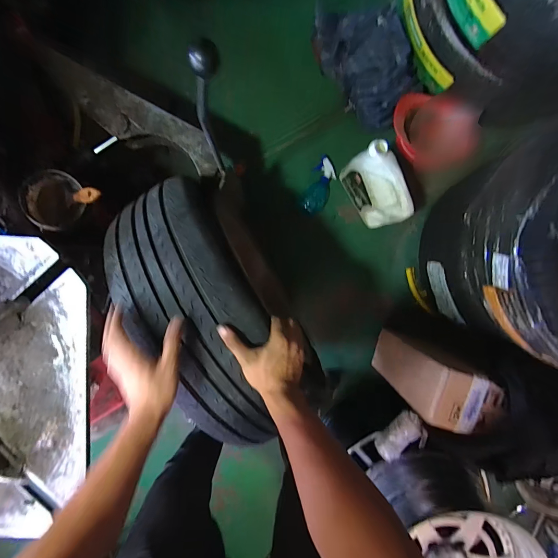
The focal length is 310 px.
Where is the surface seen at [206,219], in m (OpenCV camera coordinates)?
(-0.133, -0.109, 0.567)

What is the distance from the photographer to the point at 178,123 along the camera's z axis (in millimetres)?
758

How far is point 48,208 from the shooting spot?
2.316 ft

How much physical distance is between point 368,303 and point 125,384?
89.6cm

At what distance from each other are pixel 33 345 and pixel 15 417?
12.9 centimetres

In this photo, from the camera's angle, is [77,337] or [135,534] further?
[135,534]

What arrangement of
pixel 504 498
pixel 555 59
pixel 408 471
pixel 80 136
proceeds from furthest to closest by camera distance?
pixel 504 498 > pixel 80 136 > pixel 408 471 > pixel 555 59

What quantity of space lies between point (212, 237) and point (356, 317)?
0.759 meters

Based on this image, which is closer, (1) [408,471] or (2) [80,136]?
(1) [408,471]

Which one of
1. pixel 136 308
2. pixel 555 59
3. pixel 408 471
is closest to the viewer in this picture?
pixel 136 308

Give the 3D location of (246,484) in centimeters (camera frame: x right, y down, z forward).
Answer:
(-12.3, 78.8, 119.2)

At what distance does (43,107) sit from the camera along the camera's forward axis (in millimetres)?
766

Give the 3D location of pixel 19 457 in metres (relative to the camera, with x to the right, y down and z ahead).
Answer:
(-0.444, 0.304, 0.530)

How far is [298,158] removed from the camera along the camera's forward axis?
3.448ft

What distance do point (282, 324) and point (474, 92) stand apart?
3.086 feet

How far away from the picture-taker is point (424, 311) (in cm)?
107.4

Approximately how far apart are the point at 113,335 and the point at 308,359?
51.9 cm

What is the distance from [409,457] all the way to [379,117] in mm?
1025

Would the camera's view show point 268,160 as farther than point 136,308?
Yes

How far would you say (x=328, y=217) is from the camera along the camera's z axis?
1091 millimetres

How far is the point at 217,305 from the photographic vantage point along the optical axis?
491mm

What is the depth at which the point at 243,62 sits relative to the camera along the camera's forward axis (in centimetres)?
104.3

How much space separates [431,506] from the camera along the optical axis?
807mm
